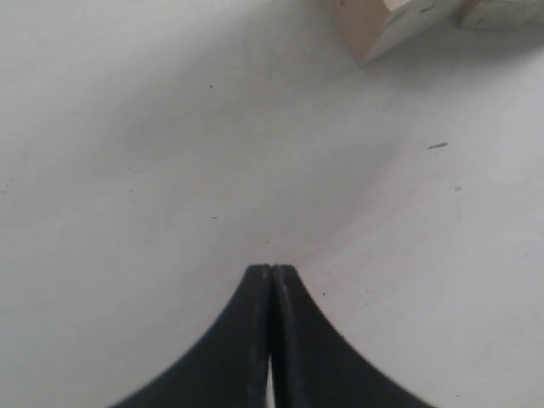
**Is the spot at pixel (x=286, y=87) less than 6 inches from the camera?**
no

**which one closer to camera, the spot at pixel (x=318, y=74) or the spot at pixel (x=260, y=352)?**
That's the spot at pixel (x=260, y=352).

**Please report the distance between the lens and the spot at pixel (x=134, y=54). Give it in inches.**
Estimated at 12 inches.

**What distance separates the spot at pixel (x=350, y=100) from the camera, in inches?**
About 12 inches from the camera.

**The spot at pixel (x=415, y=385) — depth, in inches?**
11 inches.

